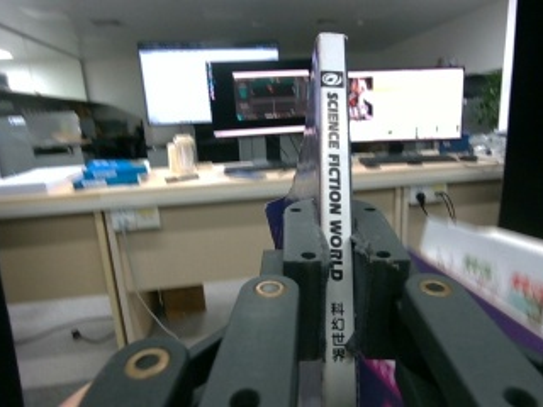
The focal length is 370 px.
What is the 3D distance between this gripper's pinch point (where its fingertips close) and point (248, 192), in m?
1.32

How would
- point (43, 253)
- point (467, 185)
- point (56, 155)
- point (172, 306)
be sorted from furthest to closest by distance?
point (56, 155) → point (172, 306) → point (467, 185) → point (43, 253)

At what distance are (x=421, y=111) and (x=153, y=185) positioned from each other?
1282 millimetres

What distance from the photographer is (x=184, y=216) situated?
1436 mm

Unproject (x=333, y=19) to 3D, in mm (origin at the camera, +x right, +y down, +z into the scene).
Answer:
(806, -2384, 4690)

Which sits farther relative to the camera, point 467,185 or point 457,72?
point 457,72

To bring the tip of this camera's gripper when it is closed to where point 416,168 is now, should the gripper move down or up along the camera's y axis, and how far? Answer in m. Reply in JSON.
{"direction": "up", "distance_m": 0.153}

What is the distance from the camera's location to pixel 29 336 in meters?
1.83

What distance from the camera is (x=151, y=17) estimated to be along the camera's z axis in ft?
15.16

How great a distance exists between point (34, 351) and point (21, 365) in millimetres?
94

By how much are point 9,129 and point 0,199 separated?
12.412 ft

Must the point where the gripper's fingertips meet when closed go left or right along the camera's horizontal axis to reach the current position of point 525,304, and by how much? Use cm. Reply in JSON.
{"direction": "right", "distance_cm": 11.4}

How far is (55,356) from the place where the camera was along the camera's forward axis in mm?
1656

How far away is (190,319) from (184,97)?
2.53 metres

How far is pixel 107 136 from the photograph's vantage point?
4.79 meters

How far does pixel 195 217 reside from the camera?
1.44m

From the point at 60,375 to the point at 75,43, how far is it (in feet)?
14.73

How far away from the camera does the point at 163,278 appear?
150.3cm

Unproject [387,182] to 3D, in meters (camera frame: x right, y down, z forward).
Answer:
(0.479, -0.087, 1.479)

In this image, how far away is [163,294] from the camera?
6.199ft

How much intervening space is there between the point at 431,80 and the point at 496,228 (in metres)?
0.75

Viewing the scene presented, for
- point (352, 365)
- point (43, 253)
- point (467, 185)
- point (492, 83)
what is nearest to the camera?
point (352, 365)

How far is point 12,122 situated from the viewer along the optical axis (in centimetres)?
444.9

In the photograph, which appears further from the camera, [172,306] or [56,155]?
[56,155]

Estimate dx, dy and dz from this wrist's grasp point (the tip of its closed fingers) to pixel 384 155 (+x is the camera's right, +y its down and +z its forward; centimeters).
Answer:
(55.2, -25.0, 170.5)

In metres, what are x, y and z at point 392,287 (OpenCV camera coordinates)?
(0.028, 0.019, 0.082)

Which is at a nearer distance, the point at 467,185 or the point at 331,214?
the point at 331,214
